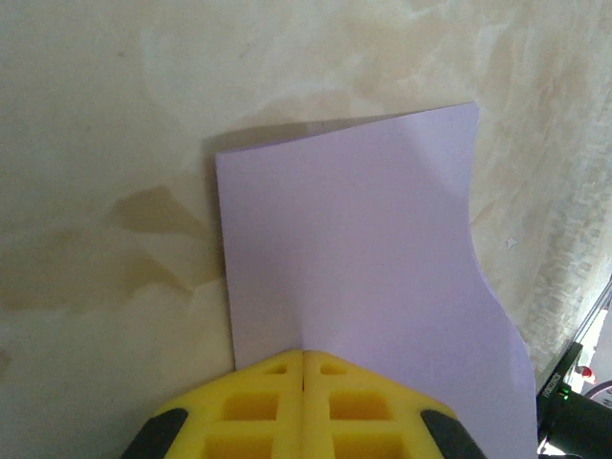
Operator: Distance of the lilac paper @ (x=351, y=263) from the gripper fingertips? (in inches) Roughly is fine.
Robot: About 1 inch.
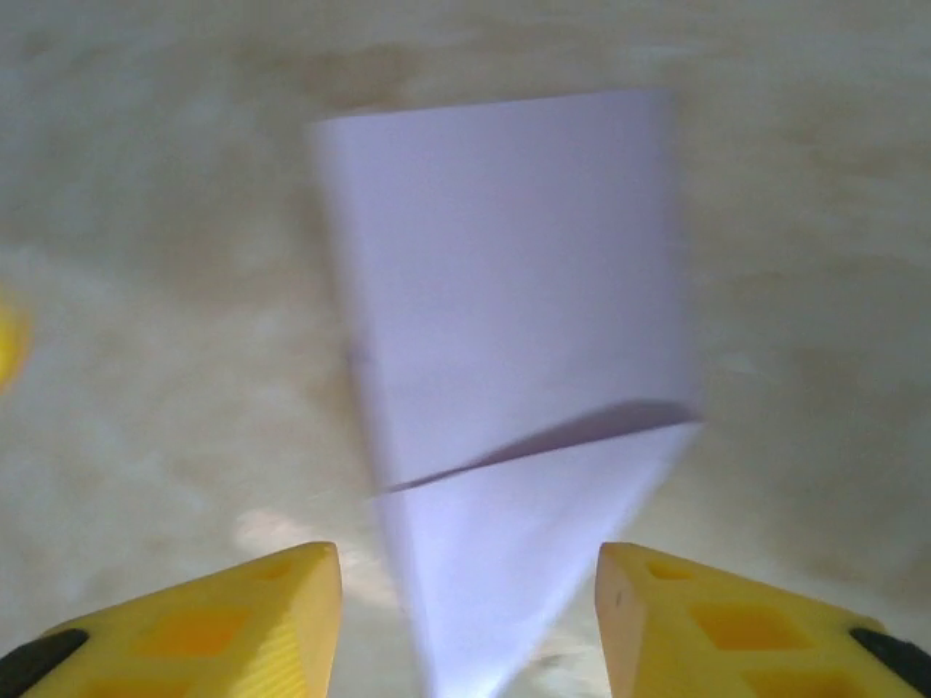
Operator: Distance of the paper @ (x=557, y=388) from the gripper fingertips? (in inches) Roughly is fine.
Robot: About 4 inches.
